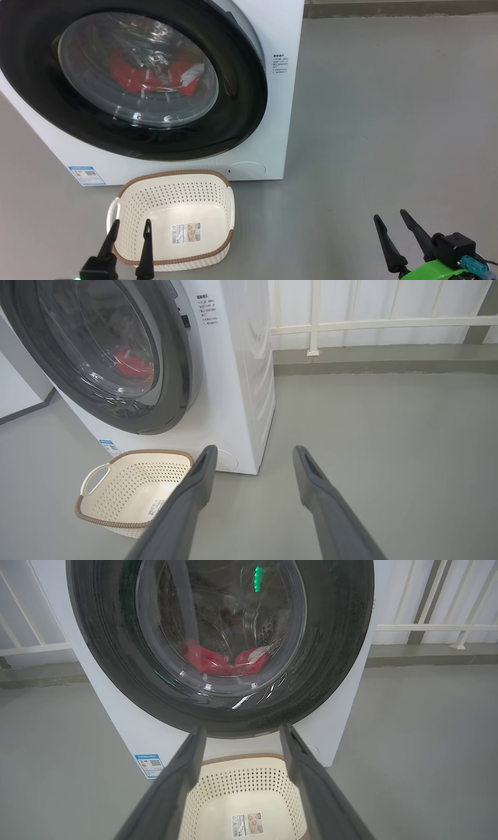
Which one is less deep in the scene, the spot at pixel 218,665 or the door at 330,676? Reply in plain English.
=> The door at 330,676 is closer.
Which one is less deep in the scene, the spot at pixel 189,661 or the spot at pixel 114,594? Reply in plain English.
=> The spot at pixel 114,594 is closer.
Which one is less deep in the scene, the spot at pixel 194,606 or the spot at pixel 232,744? Reply in plain English.
=> The spot at pixel 194,606 is closer.
Which one is less deep in the scene, the spot at pixel 204,830 or the spot at pixel 287,698? Reply in plain English.
=> The spot at pixel 287,698 is closer.
